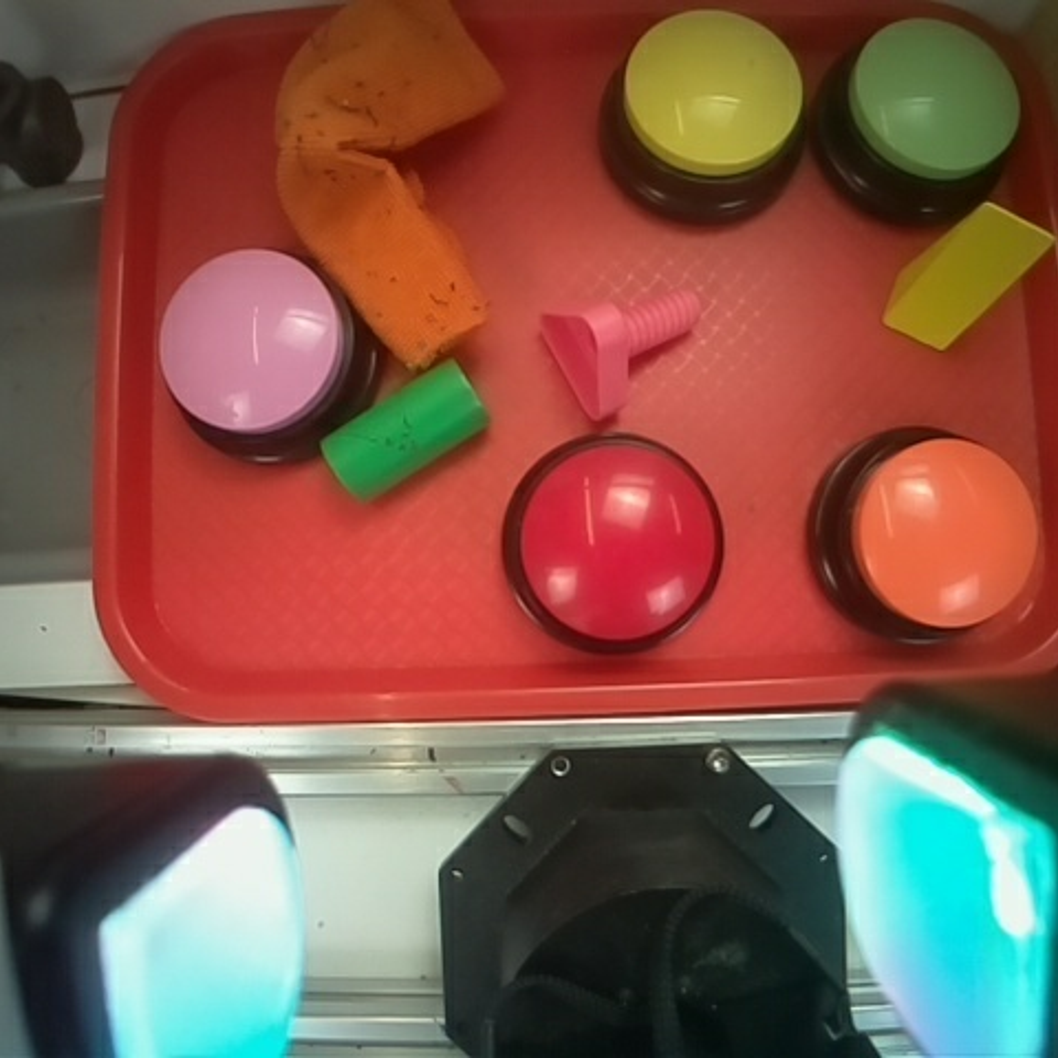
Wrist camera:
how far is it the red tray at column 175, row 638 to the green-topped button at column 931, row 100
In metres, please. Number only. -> 0.383
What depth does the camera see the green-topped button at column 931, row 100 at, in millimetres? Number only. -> 281
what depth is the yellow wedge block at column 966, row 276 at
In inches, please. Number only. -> 10.8
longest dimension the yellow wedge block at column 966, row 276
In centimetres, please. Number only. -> 6.6
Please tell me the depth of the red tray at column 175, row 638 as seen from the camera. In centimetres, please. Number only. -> 30.0
